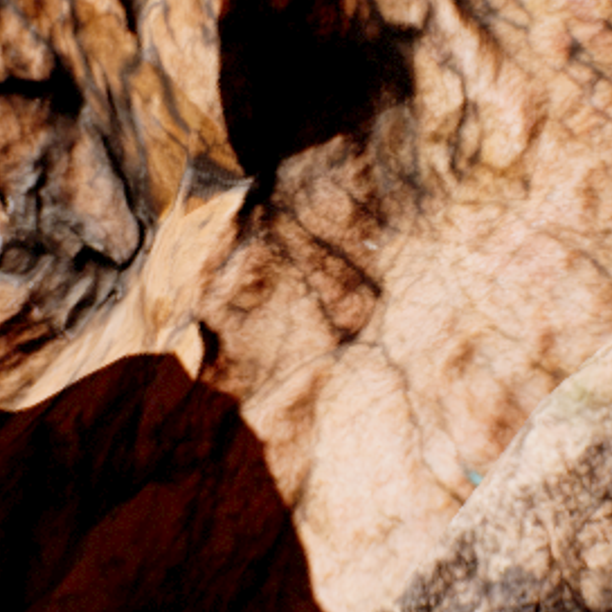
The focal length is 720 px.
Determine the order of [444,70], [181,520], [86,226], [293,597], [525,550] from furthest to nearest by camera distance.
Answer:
1. [86,226]
2. [444,70]
3. [181,520]
4. [293,597]
5. [525,550]

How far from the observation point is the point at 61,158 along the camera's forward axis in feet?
45.2

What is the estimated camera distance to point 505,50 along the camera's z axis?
9.66 metres

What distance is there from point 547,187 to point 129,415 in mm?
6199

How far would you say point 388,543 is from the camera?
6.63 metres

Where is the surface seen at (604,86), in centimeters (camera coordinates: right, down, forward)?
(378, -278, 878)

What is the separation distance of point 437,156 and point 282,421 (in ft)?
16.2

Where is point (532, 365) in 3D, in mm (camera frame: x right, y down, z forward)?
(2353, 602, 7424)

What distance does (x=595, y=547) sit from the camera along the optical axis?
189 inches

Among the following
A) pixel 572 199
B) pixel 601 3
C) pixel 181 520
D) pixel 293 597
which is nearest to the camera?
pixel 293 597

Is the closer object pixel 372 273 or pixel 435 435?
pixel 435 435

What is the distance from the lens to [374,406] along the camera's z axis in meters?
7.65

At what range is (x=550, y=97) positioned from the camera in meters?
9.08

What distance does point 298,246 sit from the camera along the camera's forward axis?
1007 cm

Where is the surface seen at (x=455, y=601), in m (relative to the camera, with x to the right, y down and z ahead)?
(1.07, 2.07, 5.20)

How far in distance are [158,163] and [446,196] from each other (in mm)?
5178

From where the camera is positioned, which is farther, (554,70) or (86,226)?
(86,226)

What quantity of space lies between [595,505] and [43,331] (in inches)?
460

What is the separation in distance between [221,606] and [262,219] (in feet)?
17.0

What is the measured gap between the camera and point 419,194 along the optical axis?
10571 millimetres

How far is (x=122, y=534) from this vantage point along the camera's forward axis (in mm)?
7745

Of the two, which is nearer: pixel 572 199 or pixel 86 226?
pixel 572 199

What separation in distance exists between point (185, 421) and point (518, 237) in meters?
4.45
